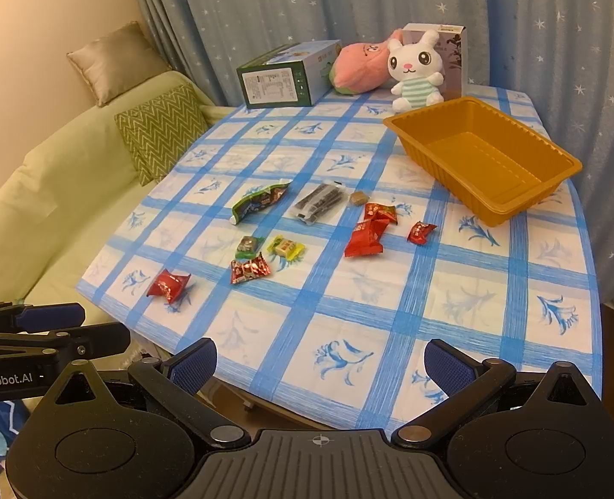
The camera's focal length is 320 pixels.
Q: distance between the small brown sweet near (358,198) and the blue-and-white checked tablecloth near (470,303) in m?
0.224

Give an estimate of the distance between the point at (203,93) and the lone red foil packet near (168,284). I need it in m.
1.452

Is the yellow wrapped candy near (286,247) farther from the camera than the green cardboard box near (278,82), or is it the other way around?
green cardboard box

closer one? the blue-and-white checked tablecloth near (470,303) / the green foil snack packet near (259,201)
blue-and-white checked tablecloth

